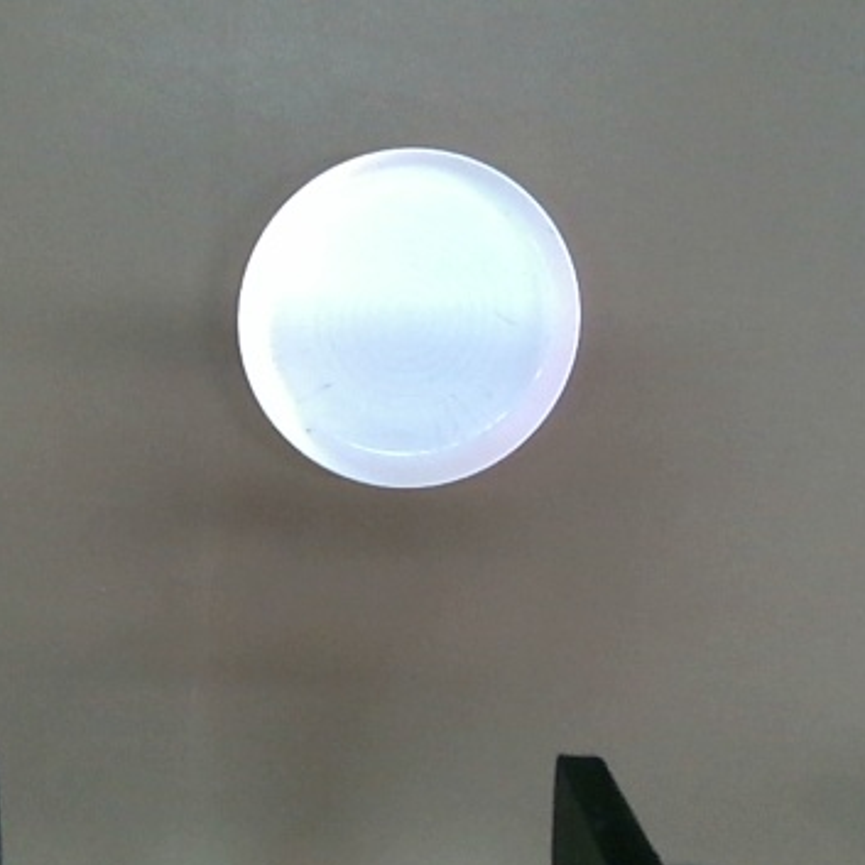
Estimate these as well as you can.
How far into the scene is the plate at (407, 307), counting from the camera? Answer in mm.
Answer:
It's roughly 519 millimetres from the lens.
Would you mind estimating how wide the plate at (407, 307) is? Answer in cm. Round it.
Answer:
I'd put it at 18 centimetres.
